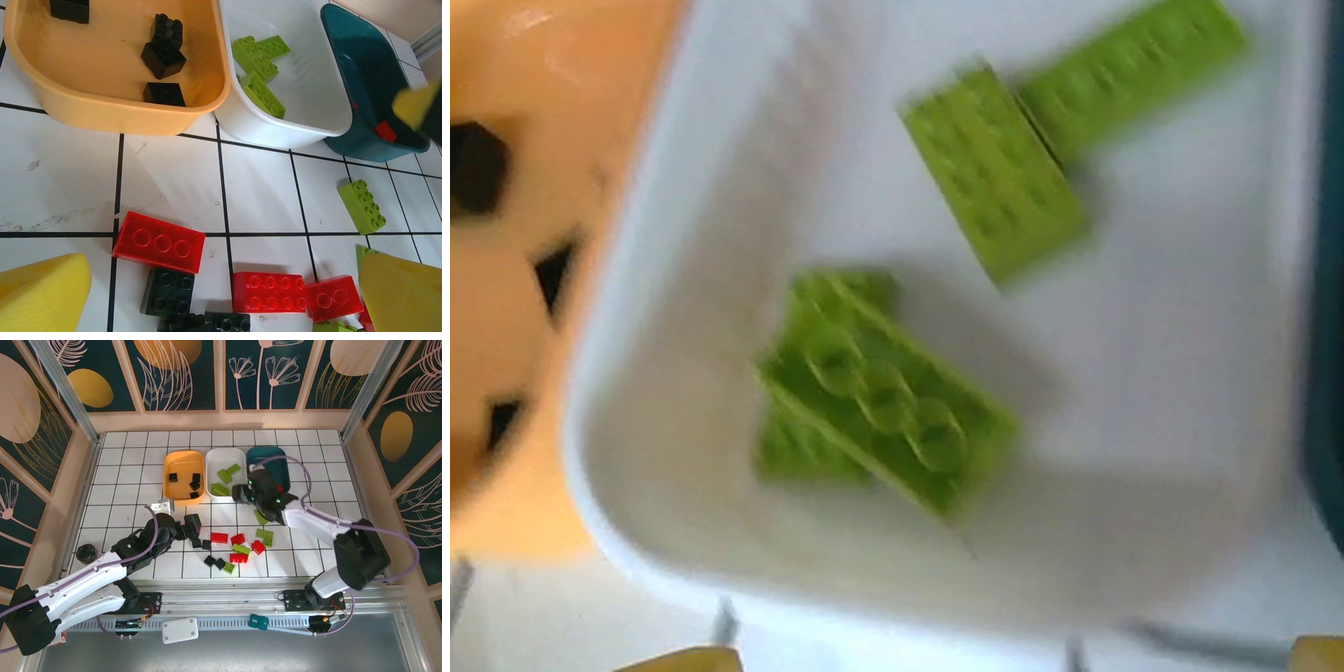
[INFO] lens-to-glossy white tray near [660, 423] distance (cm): 23
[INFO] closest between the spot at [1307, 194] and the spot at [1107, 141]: spot at [1307, 194]
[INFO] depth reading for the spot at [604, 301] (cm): 22
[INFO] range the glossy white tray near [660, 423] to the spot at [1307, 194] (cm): 16
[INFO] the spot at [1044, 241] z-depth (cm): 23
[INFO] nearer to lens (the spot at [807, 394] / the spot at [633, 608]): spot at [807, 394]
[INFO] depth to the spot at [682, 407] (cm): 24
